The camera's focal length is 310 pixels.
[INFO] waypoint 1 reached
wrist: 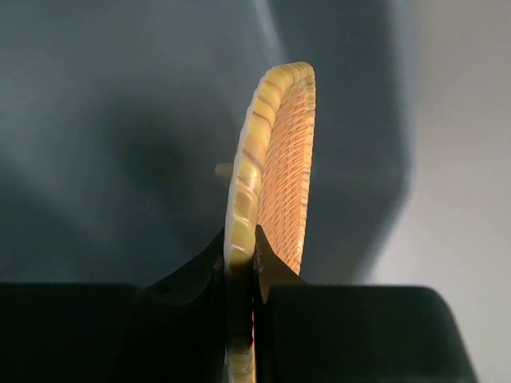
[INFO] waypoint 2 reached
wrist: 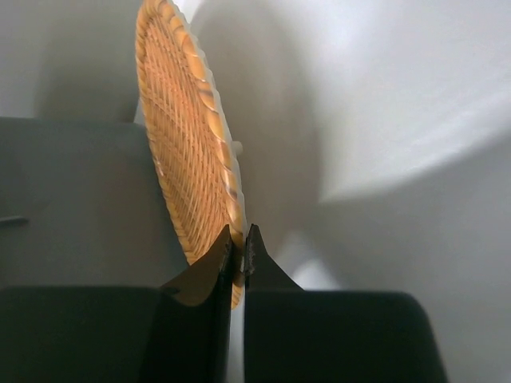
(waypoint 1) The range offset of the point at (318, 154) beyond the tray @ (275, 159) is 25.8 centimeters.
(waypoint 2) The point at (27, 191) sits 22.1 centimeters from the camera.
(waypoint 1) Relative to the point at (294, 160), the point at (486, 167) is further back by 18.8 centimeters.
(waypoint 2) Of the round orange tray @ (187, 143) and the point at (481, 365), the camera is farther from the round orange tray @ (187, 143).
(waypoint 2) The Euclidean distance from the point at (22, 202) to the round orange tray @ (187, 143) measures 12.6 centimeters.
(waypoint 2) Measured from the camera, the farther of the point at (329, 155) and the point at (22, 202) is the point at (22, 202).
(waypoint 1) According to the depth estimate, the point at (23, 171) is 20.6 centimeters from the camera.
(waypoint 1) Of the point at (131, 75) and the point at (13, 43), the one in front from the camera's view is the point at (13, 43).
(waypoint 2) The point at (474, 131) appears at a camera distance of 8.0 centimeters.
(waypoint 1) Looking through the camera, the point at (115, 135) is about 25.0 centimeters away.
